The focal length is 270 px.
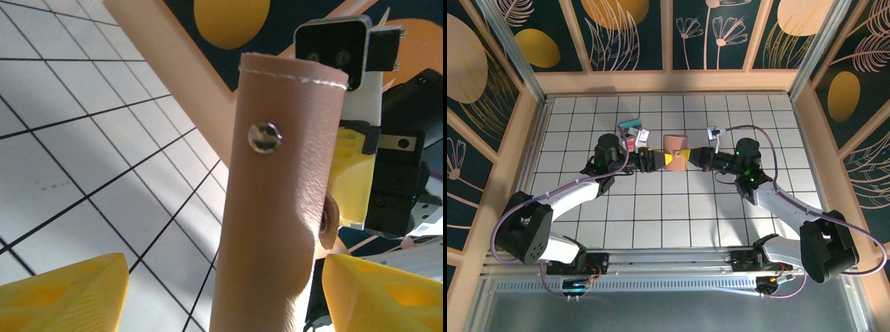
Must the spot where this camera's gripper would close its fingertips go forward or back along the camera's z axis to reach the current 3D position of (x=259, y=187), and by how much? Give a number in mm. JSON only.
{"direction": "back", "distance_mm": 18}

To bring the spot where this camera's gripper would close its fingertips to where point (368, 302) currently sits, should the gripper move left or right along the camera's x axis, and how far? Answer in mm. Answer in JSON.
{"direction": "right", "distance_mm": 36}

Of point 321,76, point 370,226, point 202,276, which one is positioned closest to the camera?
point 321,76

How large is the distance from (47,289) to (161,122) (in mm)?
512

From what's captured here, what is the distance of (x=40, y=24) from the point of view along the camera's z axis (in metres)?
0.43

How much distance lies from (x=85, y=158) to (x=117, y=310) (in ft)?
1.02

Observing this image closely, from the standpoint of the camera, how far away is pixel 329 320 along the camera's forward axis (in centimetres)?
39.8

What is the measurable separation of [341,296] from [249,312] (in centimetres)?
2.8

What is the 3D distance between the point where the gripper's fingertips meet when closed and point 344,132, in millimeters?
108

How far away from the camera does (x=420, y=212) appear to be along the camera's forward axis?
0.27 meters

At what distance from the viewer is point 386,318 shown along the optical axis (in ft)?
0.20

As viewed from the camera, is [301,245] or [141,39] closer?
[301,245]

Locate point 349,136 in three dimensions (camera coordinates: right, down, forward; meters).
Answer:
(0.072, -0.018, 0.152)

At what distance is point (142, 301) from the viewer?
0.31m

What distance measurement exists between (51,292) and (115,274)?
18mm

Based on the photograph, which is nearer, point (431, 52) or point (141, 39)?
point (431, 52)

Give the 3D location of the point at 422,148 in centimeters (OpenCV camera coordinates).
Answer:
(12.7, -1.2, 17.0)

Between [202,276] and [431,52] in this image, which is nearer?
[202,276]

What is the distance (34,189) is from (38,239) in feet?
0.18

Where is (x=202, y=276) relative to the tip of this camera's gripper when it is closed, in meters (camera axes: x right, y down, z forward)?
(-0.028, 0.129, 0.317)

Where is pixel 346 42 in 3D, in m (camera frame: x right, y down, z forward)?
(0.076, -0.076, 0.164)

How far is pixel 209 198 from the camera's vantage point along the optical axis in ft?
1.80

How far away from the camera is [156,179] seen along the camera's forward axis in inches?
17.67

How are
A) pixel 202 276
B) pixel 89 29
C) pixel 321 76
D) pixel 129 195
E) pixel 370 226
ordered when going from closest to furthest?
pixel 321 76 < pixel 370 226 < pixel 129 195 < pixel 202 276 < pixel 89 29

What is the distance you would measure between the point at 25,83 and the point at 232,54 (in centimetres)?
45.1

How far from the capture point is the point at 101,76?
1.586 feet

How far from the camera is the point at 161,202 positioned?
0.43 metres
